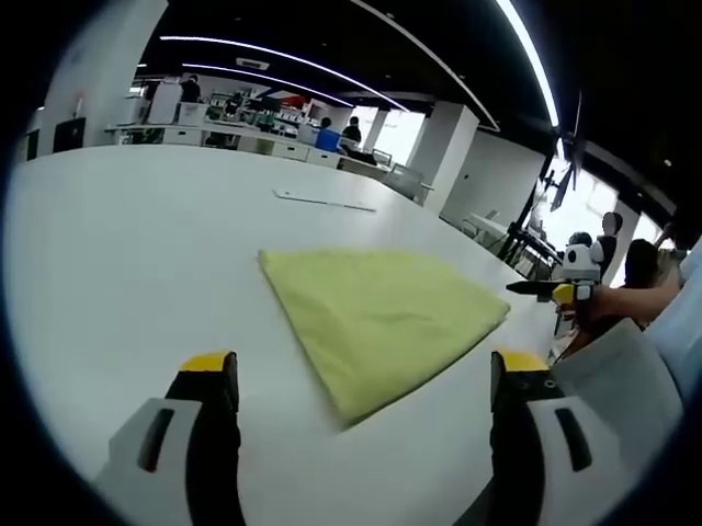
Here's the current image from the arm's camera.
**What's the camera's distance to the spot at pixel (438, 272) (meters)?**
approx. 0.414 meters

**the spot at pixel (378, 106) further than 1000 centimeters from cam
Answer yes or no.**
no

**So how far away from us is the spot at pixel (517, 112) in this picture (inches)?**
approx. 112.6 inches

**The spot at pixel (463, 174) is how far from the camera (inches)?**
approx. 191.4 inches

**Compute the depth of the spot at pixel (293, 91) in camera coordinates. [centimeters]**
approx. 531.8 centimeters

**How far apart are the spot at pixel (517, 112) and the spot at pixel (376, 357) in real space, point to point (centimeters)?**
approx. 471.6 centimeters

